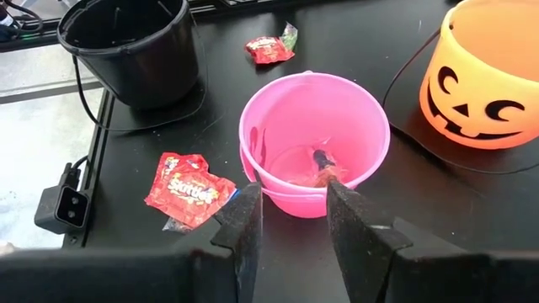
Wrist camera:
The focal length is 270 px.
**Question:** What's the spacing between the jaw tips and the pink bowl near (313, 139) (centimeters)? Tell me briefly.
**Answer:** The separation between the fingertips and the pink bowl near (313, 139) measures 26.7 cm.

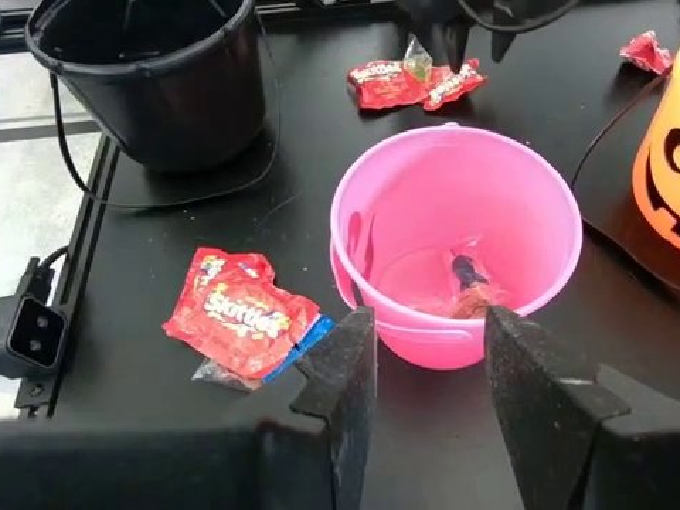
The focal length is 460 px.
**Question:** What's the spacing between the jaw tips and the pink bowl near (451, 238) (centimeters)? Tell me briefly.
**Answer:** The separation between the fingertips and the pink bowl near (451, 238) measures 26.7 cm.

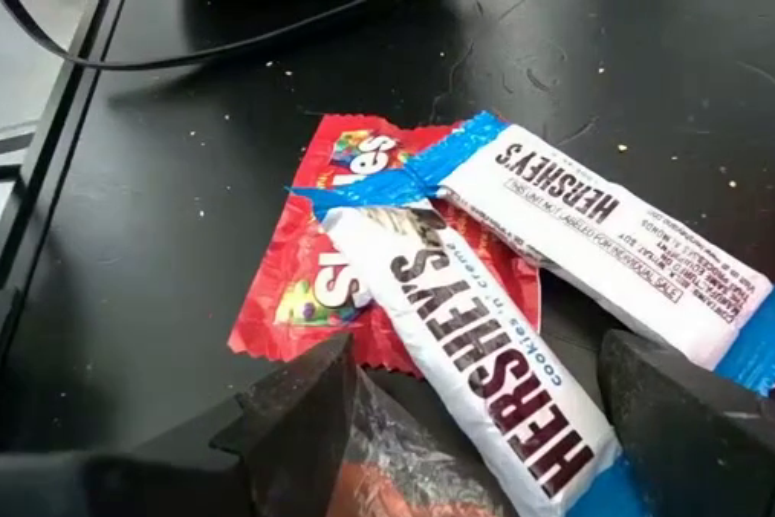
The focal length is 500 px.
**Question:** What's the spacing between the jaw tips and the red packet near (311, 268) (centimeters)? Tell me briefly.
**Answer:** The separation between the fingertips and the red packet near (311, 268) measures 5.4 cm.

